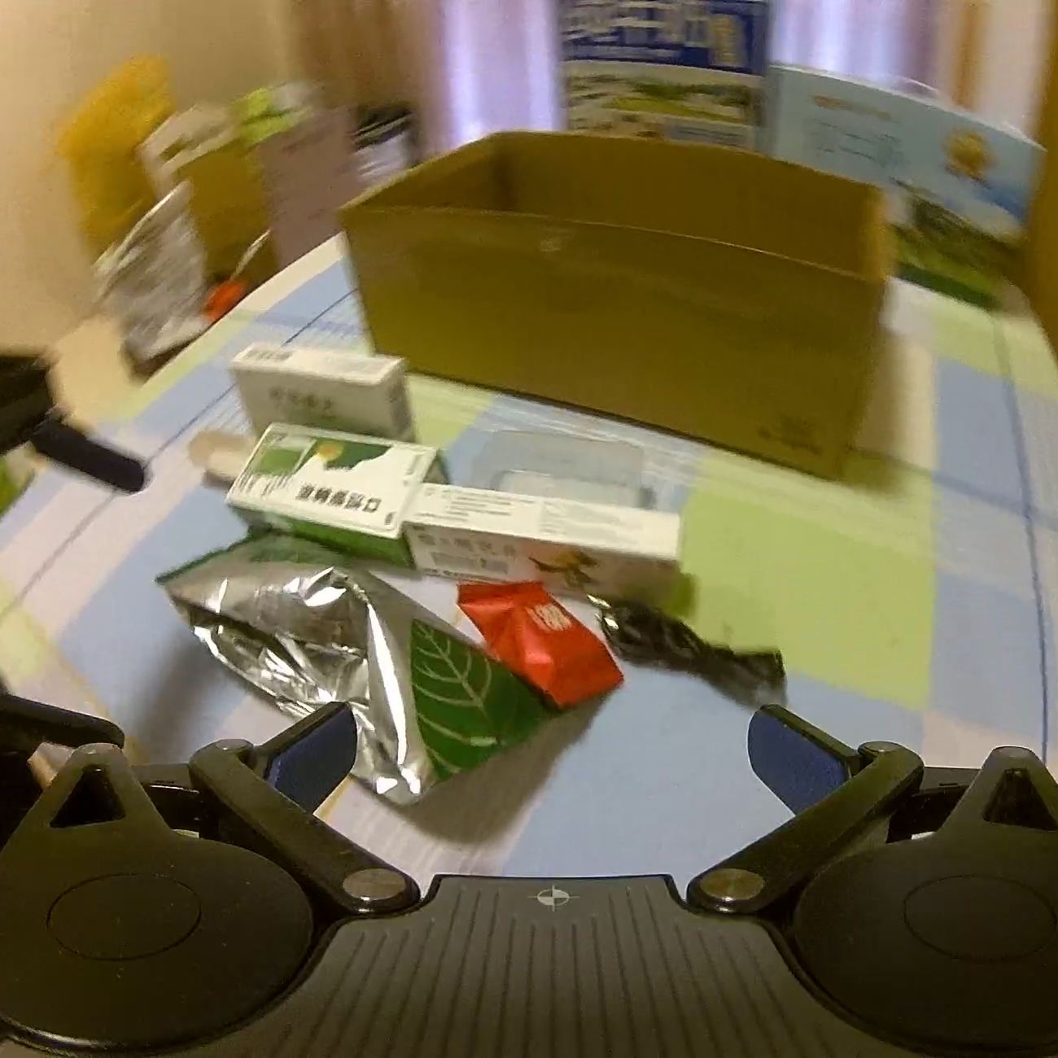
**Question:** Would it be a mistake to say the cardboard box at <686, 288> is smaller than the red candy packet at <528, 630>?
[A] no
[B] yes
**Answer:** [B] yes

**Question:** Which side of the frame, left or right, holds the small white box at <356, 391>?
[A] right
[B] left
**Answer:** [B] left

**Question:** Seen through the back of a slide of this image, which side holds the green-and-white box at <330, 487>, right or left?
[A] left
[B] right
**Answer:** [B] right

